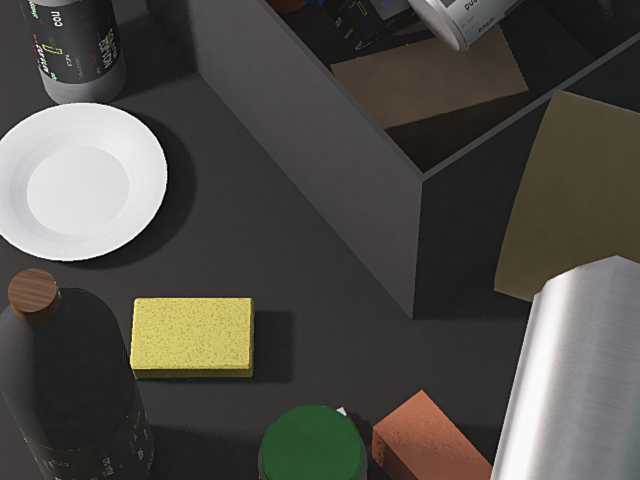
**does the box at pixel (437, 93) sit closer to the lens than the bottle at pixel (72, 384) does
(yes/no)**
No.

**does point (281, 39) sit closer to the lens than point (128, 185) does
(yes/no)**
Yes.

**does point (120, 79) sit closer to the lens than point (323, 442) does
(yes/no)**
No.

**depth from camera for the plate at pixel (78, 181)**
Maybe 1.33 m.

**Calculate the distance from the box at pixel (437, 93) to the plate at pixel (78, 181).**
They're about 0.32 m apart.

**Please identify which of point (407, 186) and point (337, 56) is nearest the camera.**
point (407, 186)

